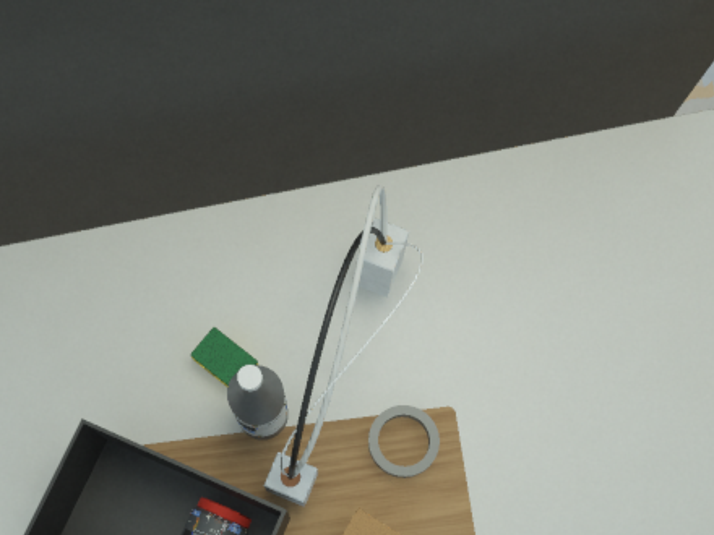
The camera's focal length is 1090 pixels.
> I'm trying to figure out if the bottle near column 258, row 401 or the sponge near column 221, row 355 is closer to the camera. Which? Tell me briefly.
The bottle is nearer the lens.
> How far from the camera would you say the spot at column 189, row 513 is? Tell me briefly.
The depth is 1.6 meters.
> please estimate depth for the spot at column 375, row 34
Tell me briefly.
Close to 1.5 meters.
